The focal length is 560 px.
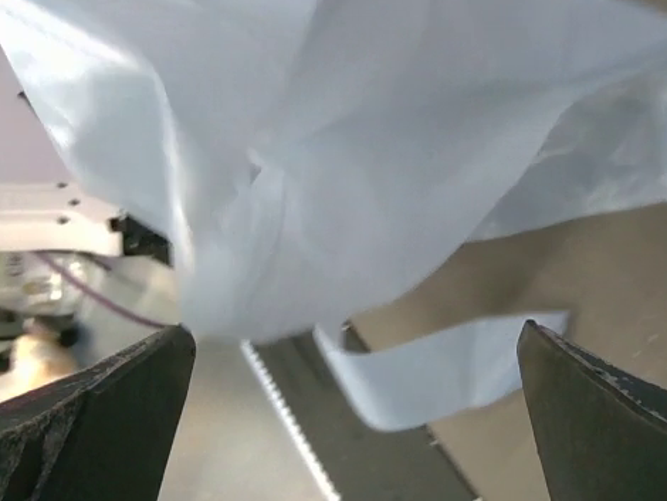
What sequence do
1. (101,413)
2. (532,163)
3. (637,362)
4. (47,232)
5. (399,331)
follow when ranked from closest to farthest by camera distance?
(101,413), (637,362), (532,163), (399,331), (47,232)

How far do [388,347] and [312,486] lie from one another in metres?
0.157

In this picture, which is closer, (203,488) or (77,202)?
(77,202)

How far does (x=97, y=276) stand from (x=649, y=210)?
838 millimetres

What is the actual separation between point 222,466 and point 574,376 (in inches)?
22.88

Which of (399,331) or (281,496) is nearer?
(399,331)

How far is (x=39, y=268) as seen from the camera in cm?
92.3

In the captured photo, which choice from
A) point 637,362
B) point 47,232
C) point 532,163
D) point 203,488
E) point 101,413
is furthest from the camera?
point 203,488

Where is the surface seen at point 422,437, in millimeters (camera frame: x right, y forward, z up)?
(71, 436, -149)

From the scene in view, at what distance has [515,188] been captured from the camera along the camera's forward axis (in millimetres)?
391

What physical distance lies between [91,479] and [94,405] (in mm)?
12

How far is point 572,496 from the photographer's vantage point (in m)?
0.109

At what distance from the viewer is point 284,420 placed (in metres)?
0.554

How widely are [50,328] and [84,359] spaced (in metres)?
0.088

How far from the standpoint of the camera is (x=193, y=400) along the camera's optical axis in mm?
680

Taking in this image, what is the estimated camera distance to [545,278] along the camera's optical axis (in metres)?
0.379

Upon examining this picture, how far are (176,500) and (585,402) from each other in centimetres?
68.5

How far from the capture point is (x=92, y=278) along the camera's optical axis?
37.21 inches

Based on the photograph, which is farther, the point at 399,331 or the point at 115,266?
the point at 115,266

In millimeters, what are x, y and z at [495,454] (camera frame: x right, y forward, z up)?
(117, 392, -148)

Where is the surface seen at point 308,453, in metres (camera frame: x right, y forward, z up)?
(-0.023, 0.524, -0.191)

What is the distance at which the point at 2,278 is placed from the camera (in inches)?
35.05

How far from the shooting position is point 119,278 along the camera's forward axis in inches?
34.27
